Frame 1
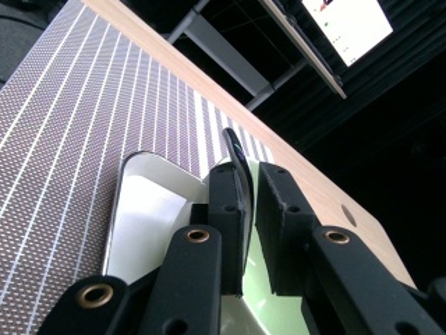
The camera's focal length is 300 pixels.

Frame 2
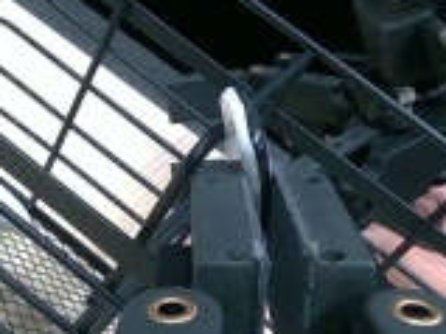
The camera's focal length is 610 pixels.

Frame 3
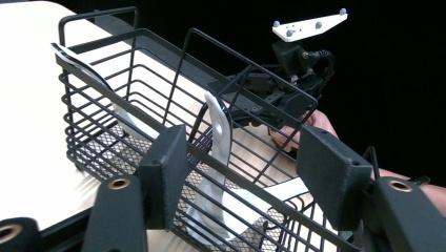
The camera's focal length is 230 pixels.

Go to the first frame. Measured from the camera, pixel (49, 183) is sixteen centimetres away.
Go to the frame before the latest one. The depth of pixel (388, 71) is twenty-six centimetres.
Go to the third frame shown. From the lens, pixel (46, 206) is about nineteen centimetres away.
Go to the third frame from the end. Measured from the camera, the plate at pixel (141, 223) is nineteen centimetres away.
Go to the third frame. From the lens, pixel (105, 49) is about thirty-seven centimetres away.
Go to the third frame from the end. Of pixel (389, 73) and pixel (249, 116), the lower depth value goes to pixel (249, 116).
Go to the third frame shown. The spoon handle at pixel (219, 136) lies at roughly twelve centimetres from the camera.
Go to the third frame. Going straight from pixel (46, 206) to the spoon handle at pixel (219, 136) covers seventeen centimetres.
